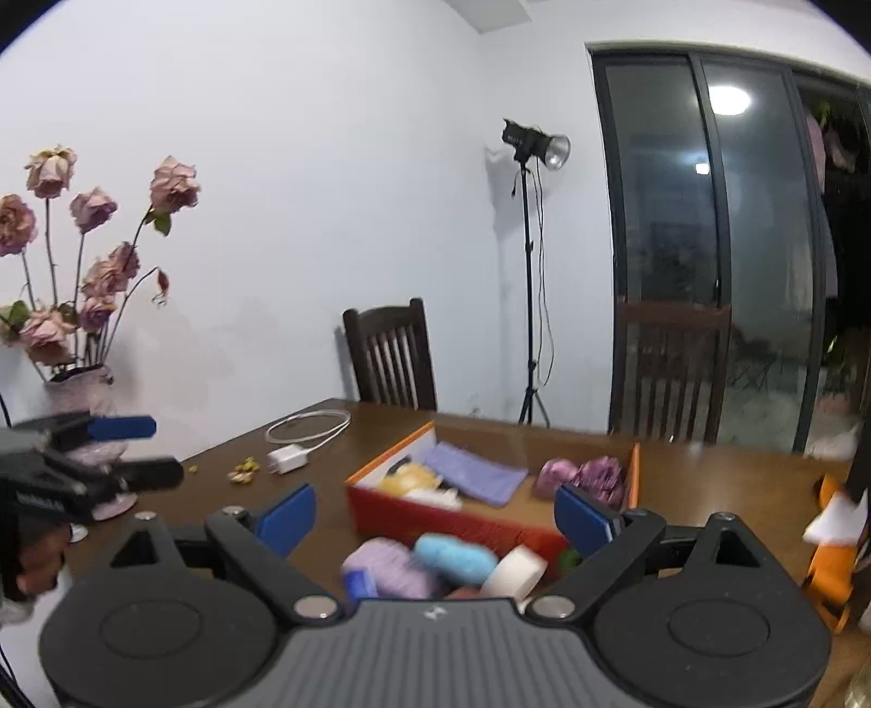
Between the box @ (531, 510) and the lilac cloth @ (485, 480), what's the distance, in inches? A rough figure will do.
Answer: About 3 in apart.
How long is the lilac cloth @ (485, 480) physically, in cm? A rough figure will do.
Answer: close to 14 cm
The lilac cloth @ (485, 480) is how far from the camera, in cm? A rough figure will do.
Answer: 56 cm or so.
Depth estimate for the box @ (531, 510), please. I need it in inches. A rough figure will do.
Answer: Its depth is about 20 in.
